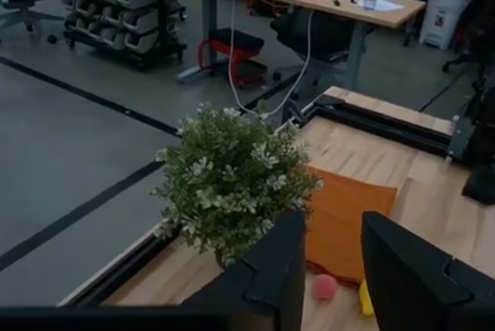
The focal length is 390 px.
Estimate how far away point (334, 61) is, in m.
3.084
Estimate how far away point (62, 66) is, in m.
3.079
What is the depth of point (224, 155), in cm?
41.1
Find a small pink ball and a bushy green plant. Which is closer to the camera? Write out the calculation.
Small pink ball: at (325, 282), depth ≈ 49.4 cm
Bushy green plant: at (240, 178), depth ≈ 40.2 cm
Compare the depths: 40.2 < 49.4
Answer: bushy green plant
